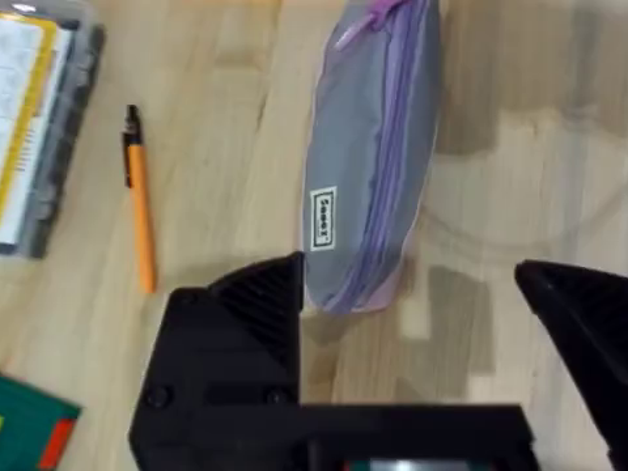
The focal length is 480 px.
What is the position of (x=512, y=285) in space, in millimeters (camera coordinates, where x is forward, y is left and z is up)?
(351, -144, -37)

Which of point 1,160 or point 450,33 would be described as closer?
point 1,160

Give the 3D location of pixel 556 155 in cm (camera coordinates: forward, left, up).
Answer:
(36.7, -18.4, 6.1)

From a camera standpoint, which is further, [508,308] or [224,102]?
[224,102]

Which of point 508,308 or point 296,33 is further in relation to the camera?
point 296,33

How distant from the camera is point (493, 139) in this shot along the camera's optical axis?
369 mm

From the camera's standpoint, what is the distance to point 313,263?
30.5 centimetres

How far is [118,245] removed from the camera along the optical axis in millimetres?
356

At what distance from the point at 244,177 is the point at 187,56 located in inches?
4.36

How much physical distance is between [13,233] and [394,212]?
256mm

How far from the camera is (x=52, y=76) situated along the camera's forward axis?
13.42 inches

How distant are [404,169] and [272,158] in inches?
5.04

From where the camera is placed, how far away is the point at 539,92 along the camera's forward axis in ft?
1.23

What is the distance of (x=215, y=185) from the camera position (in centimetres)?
36.3

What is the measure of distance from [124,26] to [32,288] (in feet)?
0.72

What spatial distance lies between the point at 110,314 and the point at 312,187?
177 mm

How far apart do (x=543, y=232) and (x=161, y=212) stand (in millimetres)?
287

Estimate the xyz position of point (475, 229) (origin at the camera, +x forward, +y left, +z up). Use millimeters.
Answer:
(358, -120, 4)

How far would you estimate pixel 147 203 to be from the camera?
1.175 feet

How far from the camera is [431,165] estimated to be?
0.37m

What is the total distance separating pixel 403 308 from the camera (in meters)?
0.35
